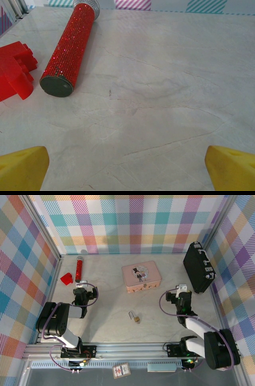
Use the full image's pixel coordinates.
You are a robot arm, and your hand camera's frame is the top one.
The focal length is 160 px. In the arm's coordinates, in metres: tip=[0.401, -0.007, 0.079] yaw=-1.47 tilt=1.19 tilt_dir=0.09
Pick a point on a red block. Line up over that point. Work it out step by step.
Red block: at (14, 73)
Spot straight below the gripper: (124, 181)
Gap right in the image ≈ -0.128 m
Gap up in the image ≈ 0.104 m
Image right, in the arm's axes = (cos(yaw), sin(yaw)) = (cos(-1.47), sin(-1.47)) = (0.101, -0.995)
Image up, in the arm's axes = (-sin(yaw), cos(yaw)) = (0.995, 0.101)
Move = gap right × image right + gap up × image up = -0.128 × (0.101, -0.995) + 0.104 × (0.995, 0.101) = (0.091, 0.138) m
Target = tip + move = (0.401, -0.007) + (0.091, 0.138) = (0.492, 0.131) m
Length of the move = √(0.091² + 0.138²) = 0.165 m
Lined up to begin with (within 0.02 m)? 0.165 ≥ 0.02, so no
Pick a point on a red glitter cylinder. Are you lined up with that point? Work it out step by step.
Red glitter cylinder: at (71, 47)
Spot straight below the gripper: (124, 181)
Gap right in the image ≈ -0.069 m
Gap up in the image ≈ 0.151 m
Image right, in the arm's axes = (cos(yaw), sin(yaw)) = (cos(-1.47), sin(-1.47)) = (0.101, -0.995)
Image up, in the arm's axes = (-sin(yaw), cos(yaw)) = (0.995, 0.101)
Move = gap right × image right + gap up × image up = -0.069 × (0.101, -0.995) + 0.151 × (0.995, 0.101) = (0.143, 0.084) m
Target = tip + move = (0.401, -0.007) + (0.143, 0.084) = (0.544, 0.077) m
Length of the move = √(0.143² + 0.084²) = 0.166 m
Lined up (within 0.02 m)? 0.166 ≥ 0.02, so no
